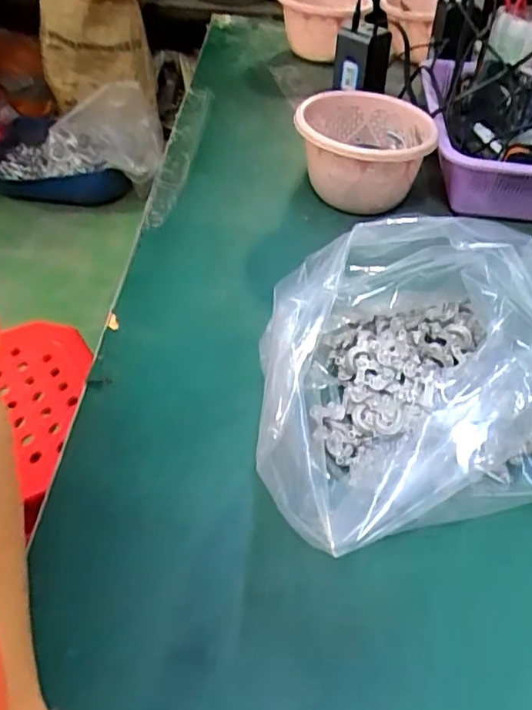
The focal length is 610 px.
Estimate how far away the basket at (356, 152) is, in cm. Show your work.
Edge pixels: (295, 128), (437, 128)
Physical size ≈ 16.7 cm
Size in pixels = 437 − 295 = 142 px
Depth = focal length × physical size ÷ size in pixels = 610 × 16.7 ÷ 142 = 71.7 cm
